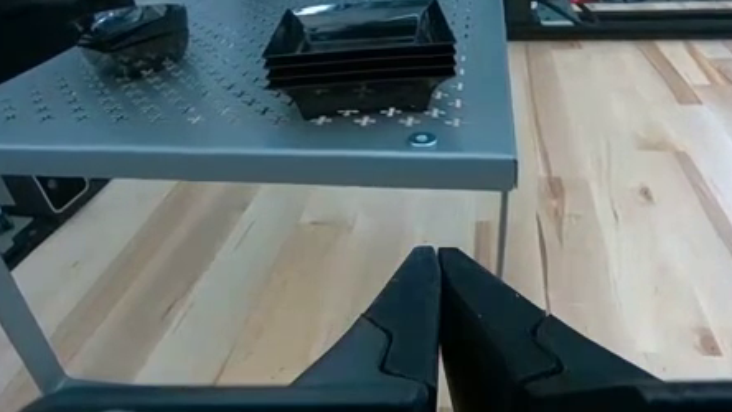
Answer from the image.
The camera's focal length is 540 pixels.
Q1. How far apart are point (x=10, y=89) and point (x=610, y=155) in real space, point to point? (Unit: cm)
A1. about 42.4 centimeters

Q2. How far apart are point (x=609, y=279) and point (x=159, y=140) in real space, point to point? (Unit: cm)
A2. about 27.5 centimeters

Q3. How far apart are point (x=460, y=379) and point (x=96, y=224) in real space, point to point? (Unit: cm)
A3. about 41.6 centimeters

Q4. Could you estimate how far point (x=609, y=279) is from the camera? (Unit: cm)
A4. about 33.2 centimeters

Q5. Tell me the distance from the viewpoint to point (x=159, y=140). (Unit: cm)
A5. about 19.3 centimeters

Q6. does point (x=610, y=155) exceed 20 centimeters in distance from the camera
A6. yes

